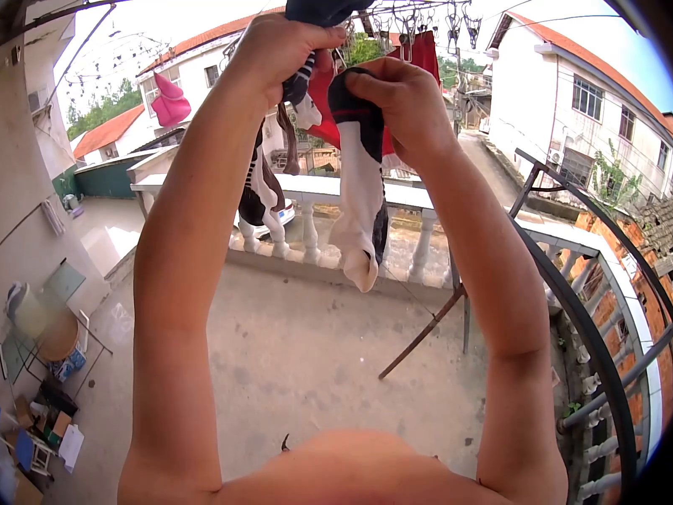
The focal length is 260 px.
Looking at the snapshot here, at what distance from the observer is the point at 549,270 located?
0.33 metres

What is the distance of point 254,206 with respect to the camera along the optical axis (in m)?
0.35

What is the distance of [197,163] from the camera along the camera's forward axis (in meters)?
0.15

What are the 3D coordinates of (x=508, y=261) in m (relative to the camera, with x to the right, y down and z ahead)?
(0.154, 0.008, 0.193)

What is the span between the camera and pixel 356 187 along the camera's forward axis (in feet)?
0.81

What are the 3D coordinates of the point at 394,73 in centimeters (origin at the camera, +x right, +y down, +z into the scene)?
(5.7, -16.0, 18.8)

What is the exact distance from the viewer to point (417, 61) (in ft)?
1.10

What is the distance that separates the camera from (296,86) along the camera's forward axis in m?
0.18

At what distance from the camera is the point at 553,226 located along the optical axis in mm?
1269

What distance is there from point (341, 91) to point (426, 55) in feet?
0.94

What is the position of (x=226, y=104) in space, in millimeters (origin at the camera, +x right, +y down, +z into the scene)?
(-73, -101, 144)

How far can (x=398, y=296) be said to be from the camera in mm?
1815

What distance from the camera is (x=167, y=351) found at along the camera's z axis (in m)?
0.17
